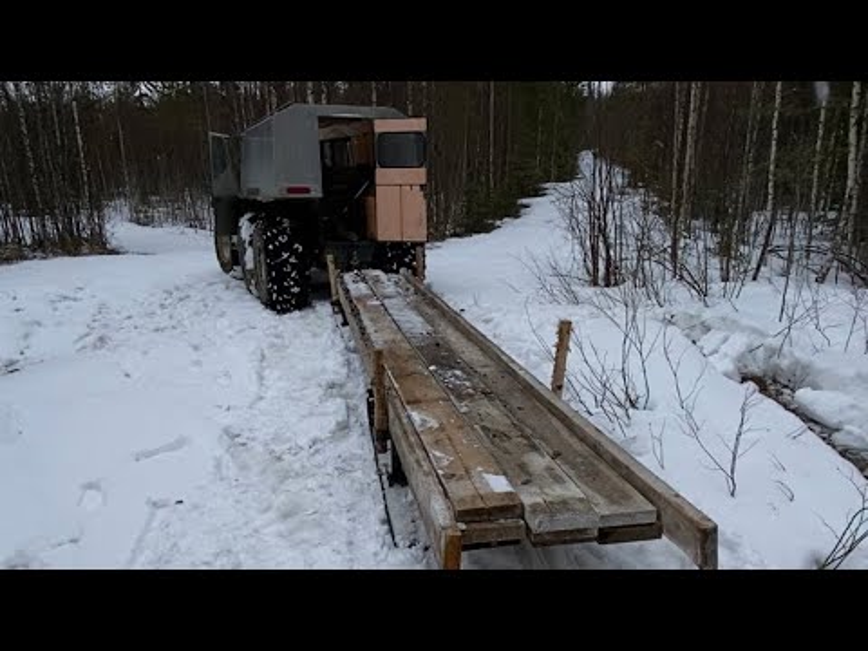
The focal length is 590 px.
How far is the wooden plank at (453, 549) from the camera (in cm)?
201.2
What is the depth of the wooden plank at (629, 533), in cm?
233.6
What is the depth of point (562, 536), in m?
2.271
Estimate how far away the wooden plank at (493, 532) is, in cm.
227.7
